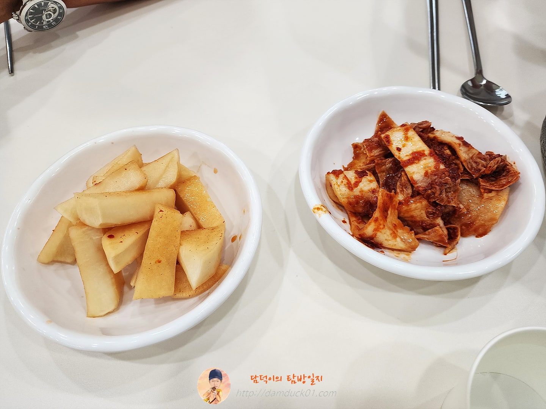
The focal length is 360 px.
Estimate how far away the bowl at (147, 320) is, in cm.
24.3
